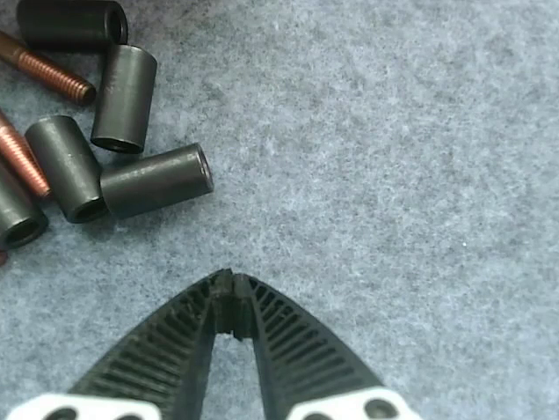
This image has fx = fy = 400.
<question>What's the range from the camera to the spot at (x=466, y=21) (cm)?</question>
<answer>About 15 cm</answer>
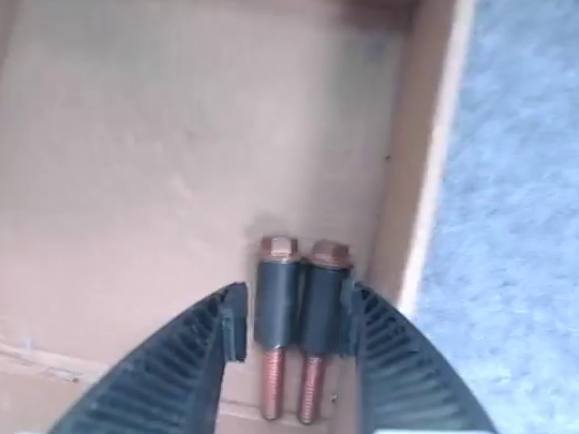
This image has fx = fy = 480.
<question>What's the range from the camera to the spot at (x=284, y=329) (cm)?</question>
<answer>About 19 cm</answer>
